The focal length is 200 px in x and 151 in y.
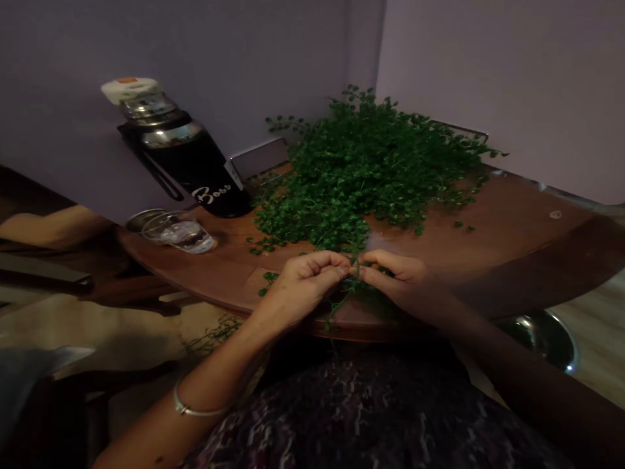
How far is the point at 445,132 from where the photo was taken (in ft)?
1.291

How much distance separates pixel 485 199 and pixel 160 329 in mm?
1508

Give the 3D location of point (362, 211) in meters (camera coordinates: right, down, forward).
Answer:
(0.092, -0.056, 0.363)

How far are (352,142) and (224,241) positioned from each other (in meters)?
0.314

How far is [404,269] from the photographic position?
0.189m

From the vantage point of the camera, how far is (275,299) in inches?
7.12

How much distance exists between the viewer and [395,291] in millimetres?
186

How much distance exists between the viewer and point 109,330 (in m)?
1.106

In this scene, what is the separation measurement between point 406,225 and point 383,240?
6.2cm

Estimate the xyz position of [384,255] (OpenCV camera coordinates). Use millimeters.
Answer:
(74, 29, 201)

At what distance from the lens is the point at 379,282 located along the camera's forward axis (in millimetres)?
197

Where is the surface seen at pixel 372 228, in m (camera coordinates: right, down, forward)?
(0.109, -0.015, 0.358)

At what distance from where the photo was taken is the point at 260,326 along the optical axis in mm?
176

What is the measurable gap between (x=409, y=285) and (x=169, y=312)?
132.7cm

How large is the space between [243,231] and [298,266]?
230mm

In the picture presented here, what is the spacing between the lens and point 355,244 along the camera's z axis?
292mm

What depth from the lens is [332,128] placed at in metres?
0.388
